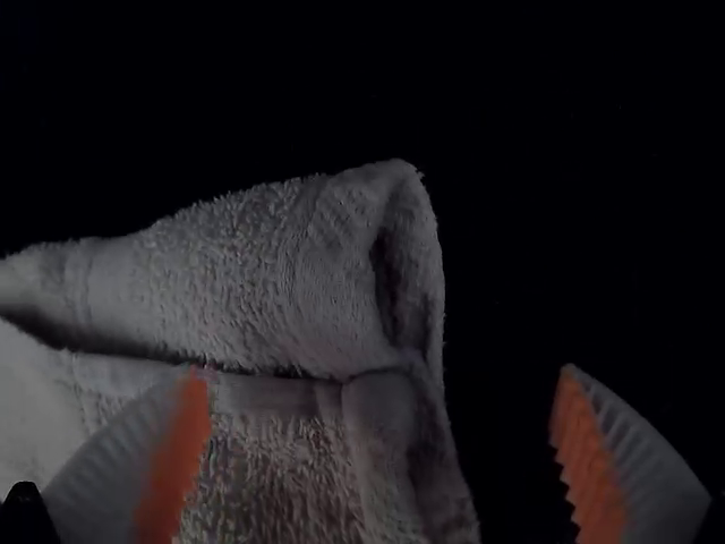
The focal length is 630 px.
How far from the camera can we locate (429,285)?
12.5 centimetres

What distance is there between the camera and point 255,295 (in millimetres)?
129

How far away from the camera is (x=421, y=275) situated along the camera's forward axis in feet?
0.406
